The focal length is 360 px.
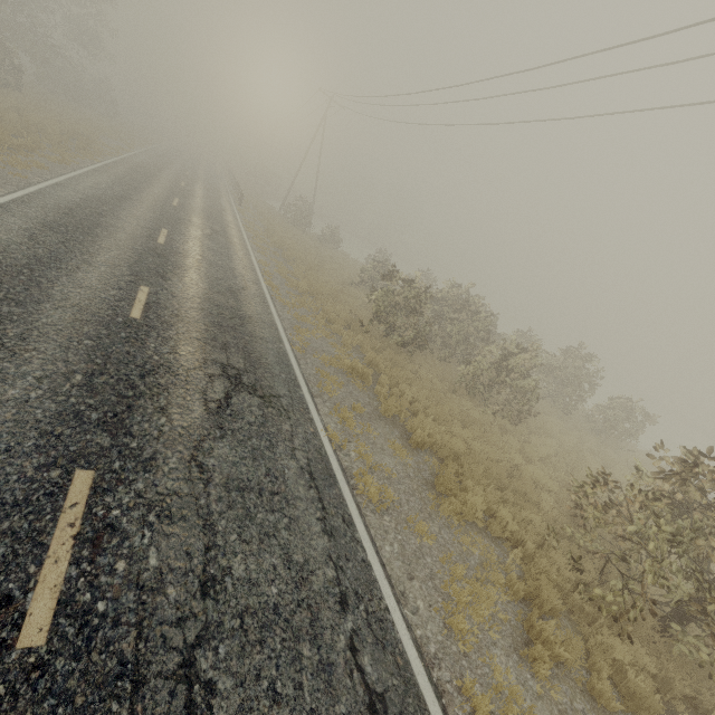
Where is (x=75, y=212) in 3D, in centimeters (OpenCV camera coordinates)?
(-851, -436, 1078)

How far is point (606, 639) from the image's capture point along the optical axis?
569 centimetres

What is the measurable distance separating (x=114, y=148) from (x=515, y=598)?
32.4 metres

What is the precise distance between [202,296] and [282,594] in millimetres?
8024

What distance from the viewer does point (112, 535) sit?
3.64 metres

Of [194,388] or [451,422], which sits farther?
[451,422]

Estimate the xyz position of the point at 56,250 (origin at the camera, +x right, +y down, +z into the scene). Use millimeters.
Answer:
(-6909, -2448, 8203)

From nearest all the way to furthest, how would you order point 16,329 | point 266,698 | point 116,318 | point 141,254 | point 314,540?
point 266,698 → point 314,540 → point 16,329 → point 116,318 → point 141,254

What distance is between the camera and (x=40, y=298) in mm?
6402

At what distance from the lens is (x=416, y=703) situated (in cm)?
375

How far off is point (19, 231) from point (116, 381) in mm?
5870

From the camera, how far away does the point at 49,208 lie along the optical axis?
10.2m

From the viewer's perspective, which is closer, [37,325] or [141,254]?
[37,325]

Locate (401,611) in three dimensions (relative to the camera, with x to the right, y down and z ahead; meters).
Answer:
(0.57, 3.29, 4.63)

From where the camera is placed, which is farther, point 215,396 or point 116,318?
point 116,318

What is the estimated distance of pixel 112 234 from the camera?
10.6m

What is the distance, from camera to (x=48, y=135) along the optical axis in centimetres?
1805

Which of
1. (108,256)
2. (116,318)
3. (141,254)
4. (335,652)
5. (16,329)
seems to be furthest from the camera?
(141,254)

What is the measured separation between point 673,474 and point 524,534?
3004 millimetres

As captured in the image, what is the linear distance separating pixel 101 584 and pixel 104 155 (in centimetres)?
2576

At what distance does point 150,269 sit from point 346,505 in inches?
323

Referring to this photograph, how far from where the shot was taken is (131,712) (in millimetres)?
2676
